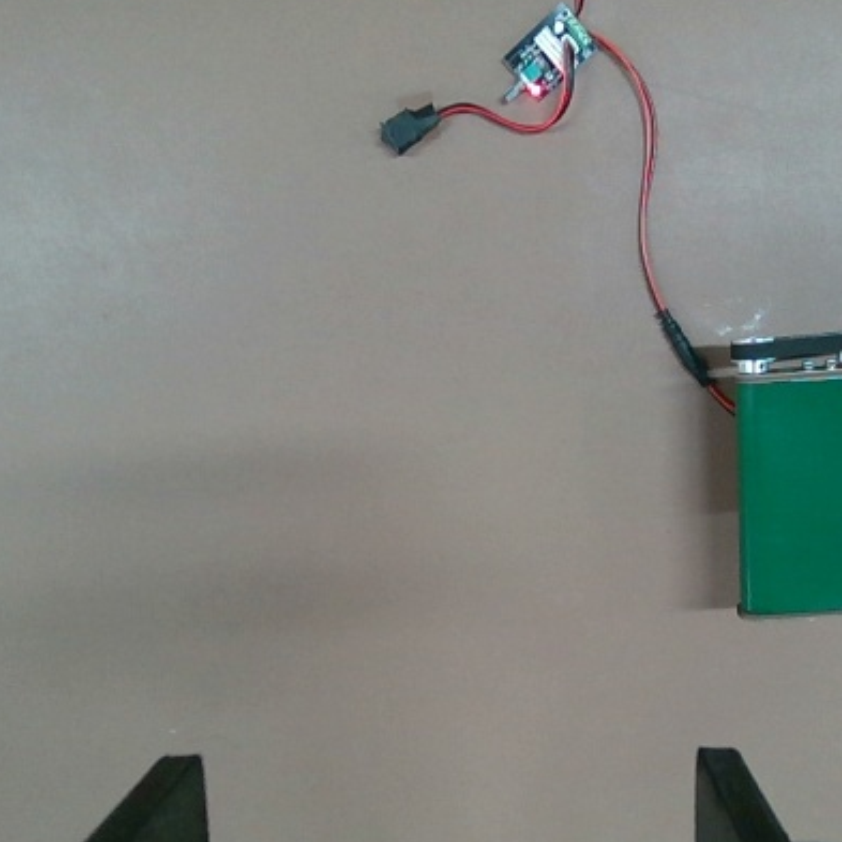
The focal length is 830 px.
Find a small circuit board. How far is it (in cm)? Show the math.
Position in the image: (536, 61)
Edge pixels: (503, 95), (582, 25)
Span in pixels = sqrt((582 - 503)^2 + (95 - 25)^2) = 106 px
Physical span ≈ 6.4 cm
Depth = focal length * physical span / span in pixels = 830 * 6.4 / 106 = 50.1 cm
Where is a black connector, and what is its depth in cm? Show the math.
Position in the image: (403, 131)
Edge pixels: (386, 142), (434, 106)
Span in pixels = sqrt((434 - 386)^2 + (142 - 106)^2) = 60 px
Physical span ≈ 3.8 cm
Depth = focal length * physical span / span in pixels = 830 * 3.8 / 60 = 52.6 cm
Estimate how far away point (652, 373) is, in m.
0.571
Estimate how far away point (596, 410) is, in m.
0.577
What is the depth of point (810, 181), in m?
0.544
